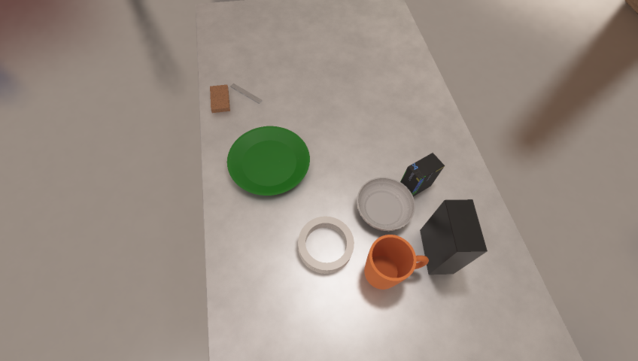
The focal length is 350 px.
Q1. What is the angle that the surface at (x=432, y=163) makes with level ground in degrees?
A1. 0 degrees

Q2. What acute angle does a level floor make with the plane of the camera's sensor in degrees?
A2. 29 degrees

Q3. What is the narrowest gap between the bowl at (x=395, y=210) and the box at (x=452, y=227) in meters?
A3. 0.025 metres

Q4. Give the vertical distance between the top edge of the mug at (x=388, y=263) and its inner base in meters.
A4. 0.084 metres

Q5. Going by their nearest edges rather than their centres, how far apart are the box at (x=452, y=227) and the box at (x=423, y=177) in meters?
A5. 0.067 metres

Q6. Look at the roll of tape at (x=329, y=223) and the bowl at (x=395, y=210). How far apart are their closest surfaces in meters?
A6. 0.033 metres

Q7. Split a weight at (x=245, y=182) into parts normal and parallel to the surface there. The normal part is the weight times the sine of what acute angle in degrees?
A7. 61 degrees

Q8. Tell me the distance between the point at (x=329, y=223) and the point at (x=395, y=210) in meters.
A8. 0.139 metres

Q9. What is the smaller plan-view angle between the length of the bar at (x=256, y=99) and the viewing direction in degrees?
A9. 60 degrees

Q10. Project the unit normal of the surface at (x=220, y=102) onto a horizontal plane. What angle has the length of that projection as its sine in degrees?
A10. 0 degrees

